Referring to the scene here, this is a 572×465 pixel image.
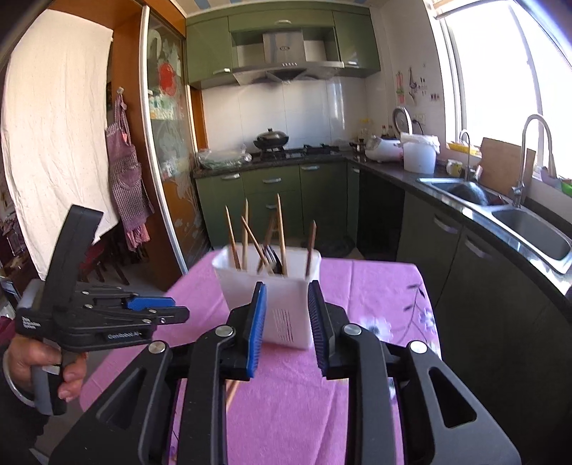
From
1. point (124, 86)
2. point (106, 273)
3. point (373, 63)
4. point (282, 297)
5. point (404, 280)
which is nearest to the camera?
point (282, 297)

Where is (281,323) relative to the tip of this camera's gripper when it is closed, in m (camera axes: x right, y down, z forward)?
(-0.005, 0.090, 0.170)

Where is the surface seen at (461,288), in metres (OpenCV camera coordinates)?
(0.602, 0.179, 0.550)

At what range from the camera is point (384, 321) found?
34.7 cm

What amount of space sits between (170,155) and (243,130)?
36.99 inches

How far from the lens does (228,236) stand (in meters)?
1.955

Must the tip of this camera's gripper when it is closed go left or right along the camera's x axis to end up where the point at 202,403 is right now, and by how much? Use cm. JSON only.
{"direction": "left", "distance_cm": 2.3}

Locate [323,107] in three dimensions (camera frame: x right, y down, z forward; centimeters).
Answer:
(40.5, -132.3, 196.3)

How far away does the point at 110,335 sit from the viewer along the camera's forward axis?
103 millimetres

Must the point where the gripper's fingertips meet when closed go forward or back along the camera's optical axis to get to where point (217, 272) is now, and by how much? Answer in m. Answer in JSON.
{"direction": "forward", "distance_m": 0.157}

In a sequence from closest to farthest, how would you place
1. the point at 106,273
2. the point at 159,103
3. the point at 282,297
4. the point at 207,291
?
the point at 282,297
the point at 207,291
the point at 159,103
the point at 106,273

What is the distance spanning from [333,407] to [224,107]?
7.759 ft

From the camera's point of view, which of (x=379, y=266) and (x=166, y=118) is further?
(x=166, y=118)

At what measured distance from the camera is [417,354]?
0.205 feet

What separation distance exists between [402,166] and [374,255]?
612 mm

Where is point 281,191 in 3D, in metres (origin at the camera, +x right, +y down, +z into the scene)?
(-0.020, -0.362, 1.788)

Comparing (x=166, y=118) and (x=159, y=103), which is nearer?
(x=159, y=103)

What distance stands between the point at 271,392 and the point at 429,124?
1.755 meters

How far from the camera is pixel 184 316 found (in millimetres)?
203

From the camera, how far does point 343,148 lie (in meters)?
2.002

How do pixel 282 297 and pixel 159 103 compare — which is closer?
pixel 282 297

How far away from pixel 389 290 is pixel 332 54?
2.153 meters

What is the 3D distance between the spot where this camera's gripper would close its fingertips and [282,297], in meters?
0.146

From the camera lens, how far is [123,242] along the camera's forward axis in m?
1.911

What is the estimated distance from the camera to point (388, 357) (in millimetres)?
66

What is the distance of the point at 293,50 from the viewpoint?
4.684 feet

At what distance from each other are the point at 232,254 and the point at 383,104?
2063 mm
